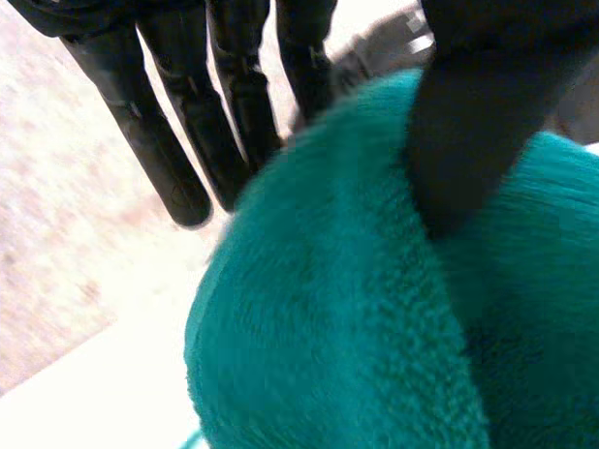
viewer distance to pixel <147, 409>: 31.2 centimetres
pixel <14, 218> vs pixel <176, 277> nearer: Pixel <14, 218>
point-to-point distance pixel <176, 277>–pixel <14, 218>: 28.6 centimetres
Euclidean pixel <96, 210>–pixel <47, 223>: 7.8 centimetres
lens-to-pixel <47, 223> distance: 58.3 centimetres
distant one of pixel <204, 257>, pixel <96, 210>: Pixel <204, 257>
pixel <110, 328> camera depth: 61.9 centimetres
